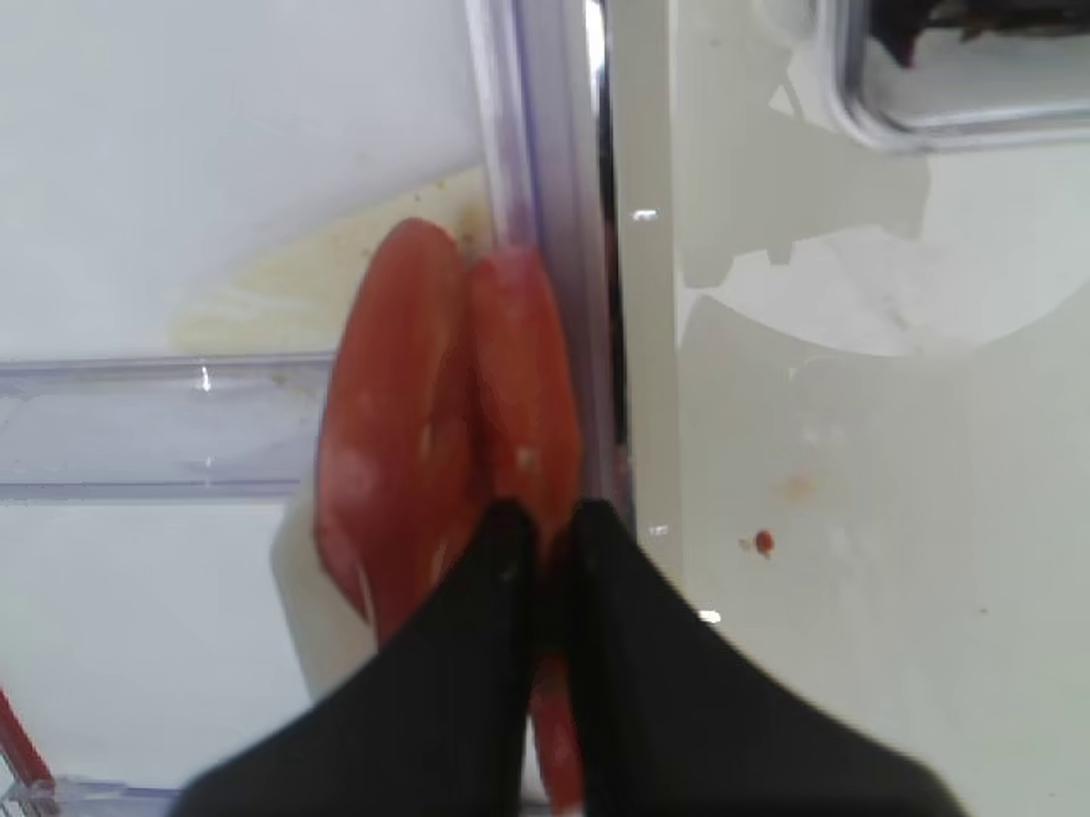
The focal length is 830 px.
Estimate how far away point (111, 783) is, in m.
0.247
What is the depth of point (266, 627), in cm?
20.9
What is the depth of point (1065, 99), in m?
0.090
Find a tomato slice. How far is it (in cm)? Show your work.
Position in the image: (399, 506)
Opposite edges: (321, 429), (475, 433)
Apparent span = √((475 - 321)² + (433 - 429)²) = 154 px
Actual span ≈ 2.3 cm
Depth = focal length · actual span / apparent span = 830 · 2.3 / 154 = 12.4 cm
